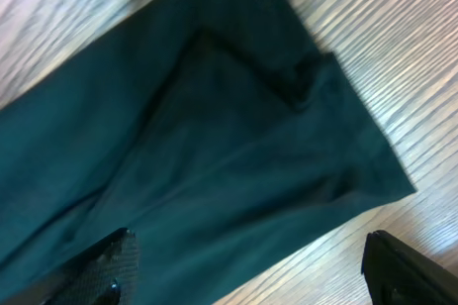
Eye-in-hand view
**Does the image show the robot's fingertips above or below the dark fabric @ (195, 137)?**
Below.

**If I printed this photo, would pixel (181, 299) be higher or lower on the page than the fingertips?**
Lower.

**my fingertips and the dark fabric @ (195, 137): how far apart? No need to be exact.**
Approximately 109mm.

